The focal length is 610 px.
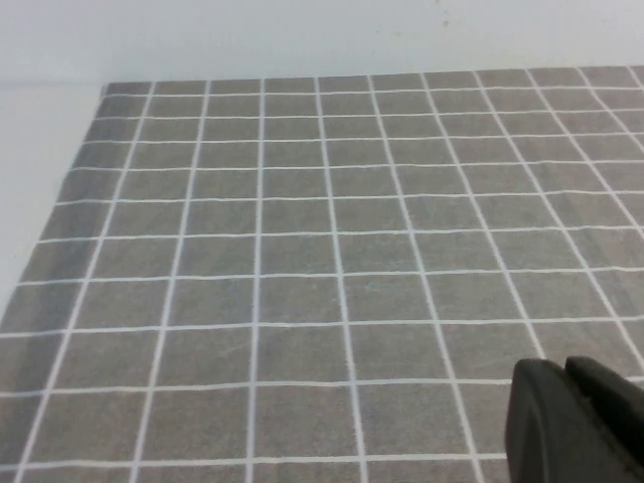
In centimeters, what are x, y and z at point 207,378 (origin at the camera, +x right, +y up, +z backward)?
(-5.7, -6.7, -31.6)

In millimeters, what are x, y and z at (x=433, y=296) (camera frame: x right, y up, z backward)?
(69, -28, -364)

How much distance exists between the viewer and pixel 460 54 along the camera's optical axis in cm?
60.8

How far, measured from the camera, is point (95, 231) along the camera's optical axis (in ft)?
1.348

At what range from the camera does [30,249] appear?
39.7 centimetres

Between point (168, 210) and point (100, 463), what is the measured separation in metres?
0.196

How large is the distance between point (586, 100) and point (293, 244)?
1.114 ft

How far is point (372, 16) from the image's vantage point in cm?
57.4

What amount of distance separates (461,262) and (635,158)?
0.674ft

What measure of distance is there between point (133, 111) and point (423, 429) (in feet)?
1.291

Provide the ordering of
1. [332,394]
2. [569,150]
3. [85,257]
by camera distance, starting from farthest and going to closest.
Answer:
[569,150]
[85,257]
[332,394]

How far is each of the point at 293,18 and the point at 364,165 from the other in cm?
18.5

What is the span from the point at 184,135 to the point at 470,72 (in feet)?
0.967

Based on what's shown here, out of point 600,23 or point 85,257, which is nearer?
point 85,257

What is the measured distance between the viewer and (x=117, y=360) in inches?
12.79

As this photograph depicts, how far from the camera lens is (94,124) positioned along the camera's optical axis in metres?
0.528

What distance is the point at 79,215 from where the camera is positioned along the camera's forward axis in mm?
425

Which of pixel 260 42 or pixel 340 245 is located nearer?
pixel 340 245

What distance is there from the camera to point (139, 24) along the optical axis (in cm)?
56.2

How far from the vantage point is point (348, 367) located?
1.057ft

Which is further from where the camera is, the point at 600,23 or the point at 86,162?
the point at 600,23

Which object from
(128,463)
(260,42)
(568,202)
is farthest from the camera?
(260,42)

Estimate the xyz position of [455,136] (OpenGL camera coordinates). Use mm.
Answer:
(116, 96, -515)
